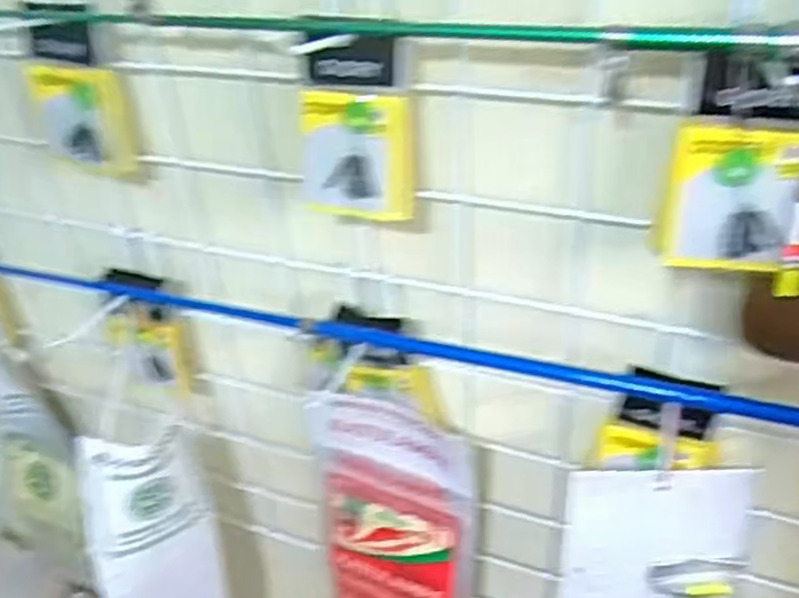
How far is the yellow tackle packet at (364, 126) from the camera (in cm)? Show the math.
Endpoints: (354, 34), (365, 221)
Physical size ~ 9.1 cm
Apparent size = sqrt((365 - 354)**2 + (221 - 34)**2) = 187 px
Focal length ~ 830 px
Distance = focal length * physical size / apparent size = 830 * 9.1 / 187 = 40.4 cm
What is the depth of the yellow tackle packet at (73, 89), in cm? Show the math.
Endpoints: (43, 3), (109, 177)
Physical size ~ 10.6 cm
Apparent size = sqrt((109 - 43)**2 + (177 - 3)**2) = 186 px
Distance = focal length * physical size / apparent size = 830 * 10.6 / 186 = 47.3 cm
